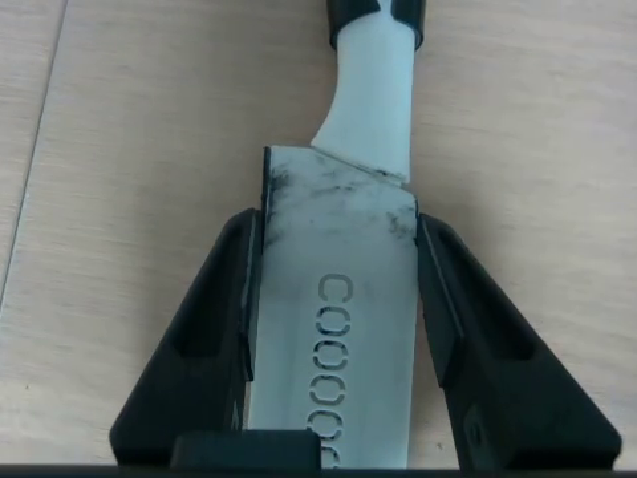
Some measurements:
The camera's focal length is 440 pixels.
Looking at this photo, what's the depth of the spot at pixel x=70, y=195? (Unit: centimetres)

Roughly 14.1cm.

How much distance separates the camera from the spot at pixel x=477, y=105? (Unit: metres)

The camera is 0.156m from the spot at pixel x=477, y=105.

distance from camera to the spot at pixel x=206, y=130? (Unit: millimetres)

About 148mm.

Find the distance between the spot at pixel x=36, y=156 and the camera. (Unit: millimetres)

It's roughly 143mm from the lens.

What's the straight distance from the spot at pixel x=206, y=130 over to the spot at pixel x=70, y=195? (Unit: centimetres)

My estimate is 5.0cm.

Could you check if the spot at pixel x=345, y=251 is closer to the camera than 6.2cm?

no

